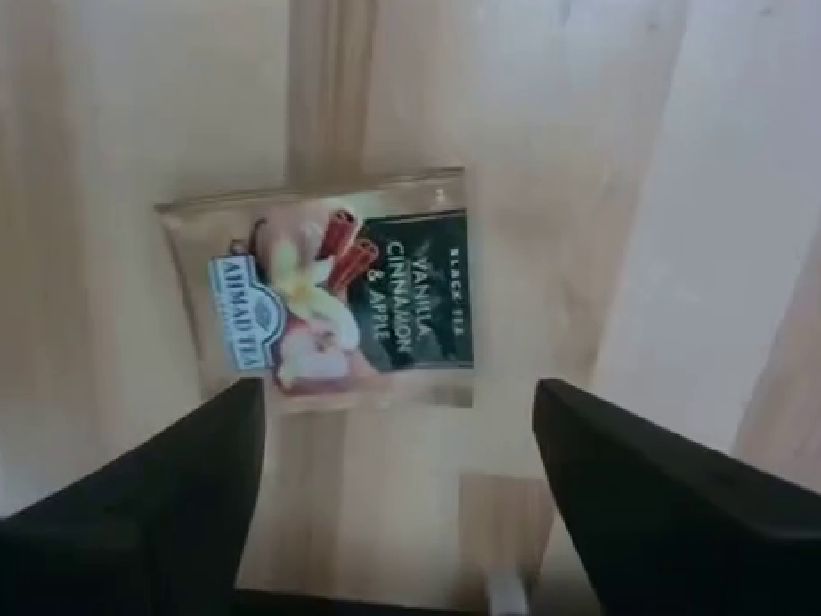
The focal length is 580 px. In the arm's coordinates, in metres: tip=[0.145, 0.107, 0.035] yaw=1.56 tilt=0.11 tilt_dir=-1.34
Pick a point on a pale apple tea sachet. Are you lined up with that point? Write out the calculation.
Pale apple tea sachet: pixel (326, 275)
Spot straight below the gripper: (403, 309)
Offset right in the image ≈ -0.019 m
Offset up in the image ≈ 0.009 m
Image right, in the arm's axes = (cos(yaw), sin(yaw)) = (cos(1.56), sin(1.56)) = (0.011, 1.000)
Image up, in the arm's axes = (-sin(yaw), cos(yaw)) = (-1.000, 0.011)
Move = offset right × image right + offset up × image up = -0.019 × (0.011, 1.000) + 0.009 × (-1.000, 0.011) = (-0.009, -0.019) m
New position = tip + move = (0.145, 0.107) + (-0.009, -0.019) = (0.136, 0.088) m
Distance to move = √((-0.009)² + (-0.019)²) = 0.021 m
Lined up (within 0.02 m)? 0.021 ≥ 0.02, so no
